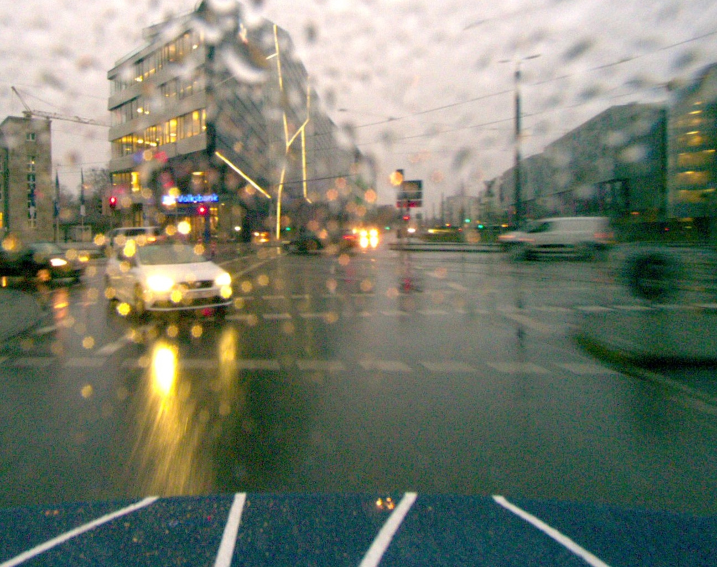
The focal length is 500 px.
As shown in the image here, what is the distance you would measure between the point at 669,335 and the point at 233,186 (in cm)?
4764

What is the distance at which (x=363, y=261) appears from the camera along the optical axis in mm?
23669

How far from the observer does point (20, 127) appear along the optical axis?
171 feet

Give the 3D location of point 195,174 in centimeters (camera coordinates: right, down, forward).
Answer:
(-1898, -1253, 5516)

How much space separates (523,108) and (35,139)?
53496 mm

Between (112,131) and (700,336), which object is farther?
(112,131)

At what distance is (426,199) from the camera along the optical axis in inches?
1667

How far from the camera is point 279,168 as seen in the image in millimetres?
59513

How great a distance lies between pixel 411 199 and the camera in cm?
4220

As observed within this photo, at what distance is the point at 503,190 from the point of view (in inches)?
1846

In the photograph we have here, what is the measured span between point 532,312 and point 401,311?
7.51 feet

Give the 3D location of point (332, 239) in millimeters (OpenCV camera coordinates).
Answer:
(-1729, -2560, 29615)

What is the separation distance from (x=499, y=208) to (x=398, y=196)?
32.3ft

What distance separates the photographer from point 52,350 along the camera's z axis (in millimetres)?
6848

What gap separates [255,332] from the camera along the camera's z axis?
830cm

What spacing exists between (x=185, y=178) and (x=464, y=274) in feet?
151

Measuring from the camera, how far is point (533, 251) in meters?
26.2

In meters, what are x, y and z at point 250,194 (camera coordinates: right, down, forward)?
(-10.78, -8.81, 48.49)

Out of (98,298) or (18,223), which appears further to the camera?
(18,223)

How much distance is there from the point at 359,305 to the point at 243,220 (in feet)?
134

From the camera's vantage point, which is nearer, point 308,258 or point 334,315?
point 334,315

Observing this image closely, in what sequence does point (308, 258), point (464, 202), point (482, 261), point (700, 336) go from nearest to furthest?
point (700, 336) → point (482, 261) → point (308, 258) → point (464, 202)

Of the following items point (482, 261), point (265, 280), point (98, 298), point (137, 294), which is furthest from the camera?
point (482, 261)
